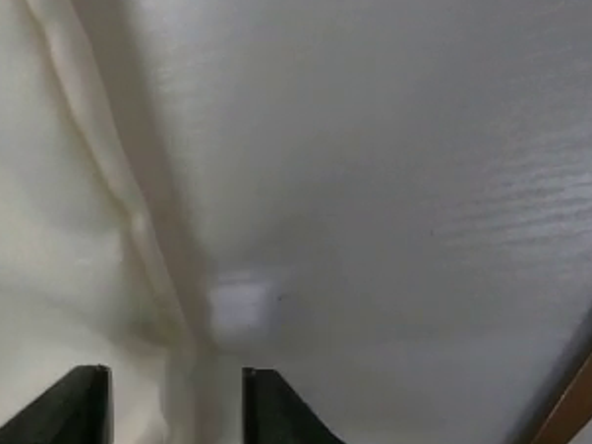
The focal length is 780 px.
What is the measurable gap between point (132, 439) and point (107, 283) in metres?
0.034

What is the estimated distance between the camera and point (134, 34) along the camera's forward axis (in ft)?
0.417

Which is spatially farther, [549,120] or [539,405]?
[539,405]

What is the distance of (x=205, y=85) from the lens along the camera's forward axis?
0.426ft

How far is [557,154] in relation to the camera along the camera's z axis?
0.427 ft

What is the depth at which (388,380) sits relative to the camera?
15.3cm

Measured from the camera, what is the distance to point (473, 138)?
0.130m

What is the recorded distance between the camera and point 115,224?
0.467 feet

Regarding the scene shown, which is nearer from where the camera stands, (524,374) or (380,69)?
(380,69)

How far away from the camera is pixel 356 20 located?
12.3 cm

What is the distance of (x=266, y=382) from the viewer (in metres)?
0.134

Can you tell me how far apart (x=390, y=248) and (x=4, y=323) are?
0.079m

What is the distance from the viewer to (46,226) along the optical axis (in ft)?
0.470

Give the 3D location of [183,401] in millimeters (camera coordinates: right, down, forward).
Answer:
(-23, 37, 154)

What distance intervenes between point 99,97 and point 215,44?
0.073ft

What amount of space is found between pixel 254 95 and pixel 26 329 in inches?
2.68

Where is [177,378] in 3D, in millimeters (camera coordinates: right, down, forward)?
(-24, 31, 151)

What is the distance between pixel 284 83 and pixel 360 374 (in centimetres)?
6.0

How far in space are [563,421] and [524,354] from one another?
17mm

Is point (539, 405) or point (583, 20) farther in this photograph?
point (539, 405)

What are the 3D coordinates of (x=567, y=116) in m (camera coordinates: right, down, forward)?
(0.042, -0.016, 0.127)
